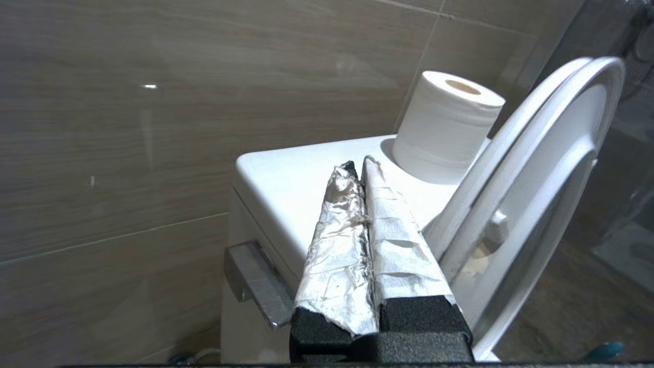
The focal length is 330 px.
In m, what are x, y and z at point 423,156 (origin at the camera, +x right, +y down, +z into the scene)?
(0.107, -0.036, 0.378)

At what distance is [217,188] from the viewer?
0.490 metres

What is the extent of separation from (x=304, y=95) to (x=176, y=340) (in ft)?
1.777

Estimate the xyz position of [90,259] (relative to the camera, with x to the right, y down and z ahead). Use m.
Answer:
(-0.327, 0.098, 0.456)

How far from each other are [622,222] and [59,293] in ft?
3.165

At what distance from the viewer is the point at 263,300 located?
0.264 m

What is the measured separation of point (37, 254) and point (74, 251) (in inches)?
1.48

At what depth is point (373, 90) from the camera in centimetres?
55.2

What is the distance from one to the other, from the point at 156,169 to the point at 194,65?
141 millimetres

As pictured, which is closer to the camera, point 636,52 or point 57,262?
point 57,262

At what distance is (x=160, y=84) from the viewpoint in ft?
1.251

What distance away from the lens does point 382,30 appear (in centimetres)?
50.2

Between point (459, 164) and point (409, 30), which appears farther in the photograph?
point (409, 30)

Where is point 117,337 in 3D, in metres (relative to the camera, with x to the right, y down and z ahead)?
(-0.363, 0.256, 0.570)

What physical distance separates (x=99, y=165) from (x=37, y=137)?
0.205 feet

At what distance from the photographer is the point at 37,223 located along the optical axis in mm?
394

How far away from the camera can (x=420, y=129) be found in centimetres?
36.9

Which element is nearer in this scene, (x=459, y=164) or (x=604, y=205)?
(x=459, y=164)

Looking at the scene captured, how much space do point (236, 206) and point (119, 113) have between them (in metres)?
0.178

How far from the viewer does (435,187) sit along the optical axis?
38.0 cm

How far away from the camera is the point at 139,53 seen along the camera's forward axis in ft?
1.165
